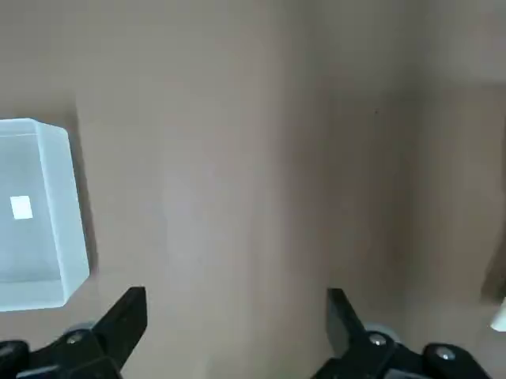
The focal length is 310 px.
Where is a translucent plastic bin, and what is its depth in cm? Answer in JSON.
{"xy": [44, 268], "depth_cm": 61.8}
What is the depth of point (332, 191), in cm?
61.6
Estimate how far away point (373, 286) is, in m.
0.647
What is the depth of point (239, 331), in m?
0.654
